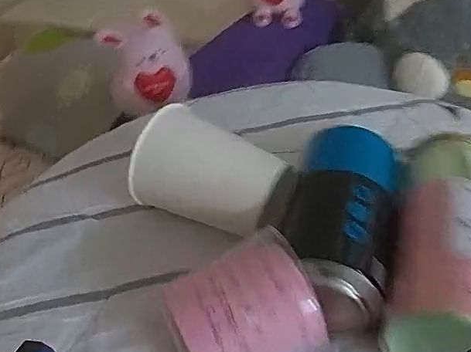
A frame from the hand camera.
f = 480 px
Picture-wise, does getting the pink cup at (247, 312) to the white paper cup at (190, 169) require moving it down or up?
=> up
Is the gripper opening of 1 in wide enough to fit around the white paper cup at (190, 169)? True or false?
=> false
